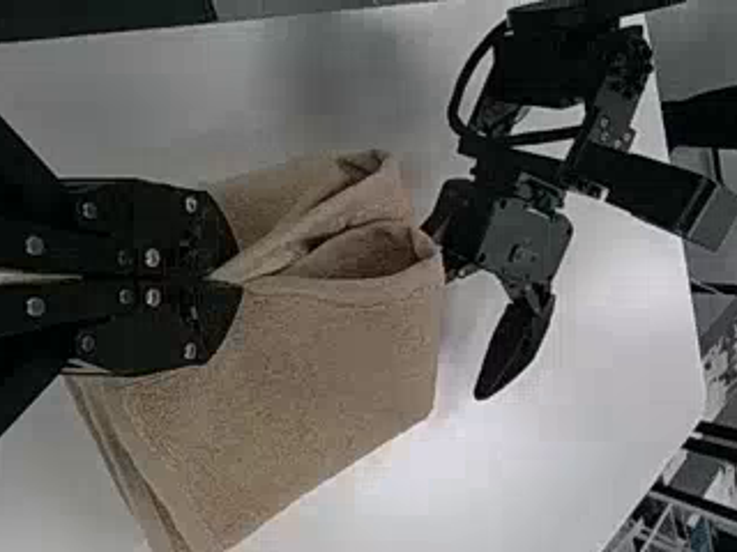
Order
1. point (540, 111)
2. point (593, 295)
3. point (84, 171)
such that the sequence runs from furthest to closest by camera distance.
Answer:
point (593, 295)
point (540, 111)
point (84, 171)

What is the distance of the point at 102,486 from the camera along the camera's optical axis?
27.6 centimetres

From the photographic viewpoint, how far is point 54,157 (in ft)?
0.864

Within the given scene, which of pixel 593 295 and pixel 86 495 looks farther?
pixel 593 295

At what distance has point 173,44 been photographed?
0.963 feet

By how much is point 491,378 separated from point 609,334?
0.800 feet

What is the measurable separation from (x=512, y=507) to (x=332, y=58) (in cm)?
41.9

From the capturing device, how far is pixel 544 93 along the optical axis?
0.301 meters

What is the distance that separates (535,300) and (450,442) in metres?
0.144

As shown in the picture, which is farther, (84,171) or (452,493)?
(452,493)

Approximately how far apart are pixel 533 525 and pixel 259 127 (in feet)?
1.447

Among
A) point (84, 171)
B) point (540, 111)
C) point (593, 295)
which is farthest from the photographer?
point (593, 295)

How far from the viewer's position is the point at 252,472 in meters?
0.279

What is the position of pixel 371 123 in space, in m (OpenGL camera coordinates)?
(0.003, 0.112, -0.367)

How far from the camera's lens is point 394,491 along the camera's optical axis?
386mm

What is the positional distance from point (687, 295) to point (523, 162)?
0.505 metres

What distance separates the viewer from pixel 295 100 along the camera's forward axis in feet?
1.096

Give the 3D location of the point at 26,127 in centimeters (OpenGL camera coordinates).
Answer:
(-16.7, 7.3, -25.7)

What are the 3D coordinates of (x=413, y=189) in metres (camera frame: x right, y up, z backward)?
(0.035, 0.067, -0.389)

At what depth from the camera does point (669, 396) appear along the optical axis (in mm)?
630

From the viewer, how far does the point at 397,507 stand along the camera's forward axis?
38.7 centimetres

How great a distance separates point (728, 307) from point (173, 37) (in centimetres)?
327.3
